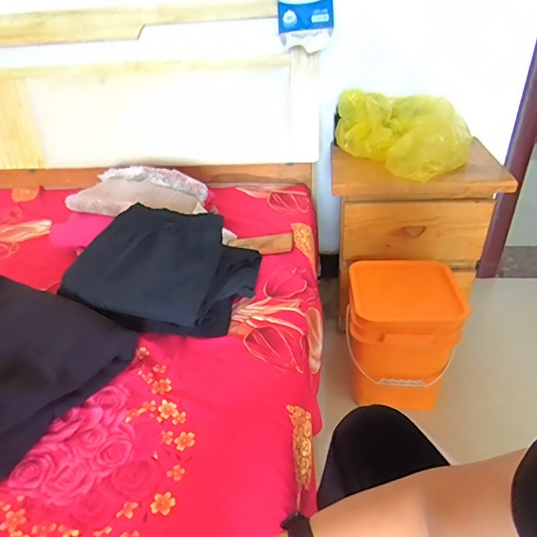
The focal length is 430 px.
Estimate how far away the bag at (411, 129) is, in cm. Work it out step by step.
Opposite edges: (335, 130), (472, 142)
Actual span ≈ 34.9 cm
Span in the image = √((472 − 335)² + (142 − 130)²) = 138 px
Distance = focal length × actual span / span in the image = 430 × 34.9 / 138 = 108.7 cm
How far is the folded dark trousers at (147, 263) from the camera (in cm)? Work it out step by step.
Opposite edges: (65, 271), (253, 295)
Actual span ≈ 37.2 cm
Span in the image = √((253 − 65)² + (295 − 271)²) = 190 px
Distance = focal length × actual span / span in the image = 430 × 37.2 / 190 = 84.2 cm
